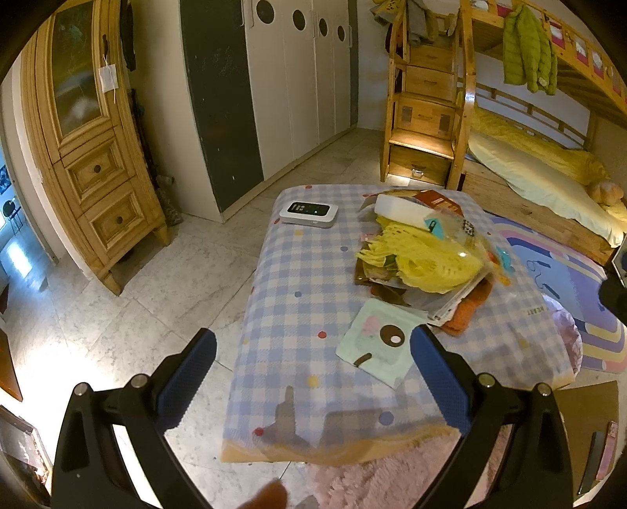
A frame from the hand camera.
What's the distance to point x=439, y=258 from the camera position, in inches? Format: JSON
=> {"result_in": 8.3}
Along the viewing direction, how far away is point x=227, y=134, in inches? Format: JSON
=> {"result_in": 38.4}
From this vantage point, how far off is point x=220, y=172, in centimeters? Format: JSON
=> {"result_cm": 103.9}
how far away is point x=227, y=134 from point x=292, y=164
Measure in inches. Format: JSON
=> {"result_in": 26.0}
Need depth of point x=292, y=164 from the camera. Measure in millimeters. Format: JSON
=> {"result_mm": 1577}
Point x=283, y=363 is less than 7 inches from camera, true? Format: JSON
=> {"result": false}
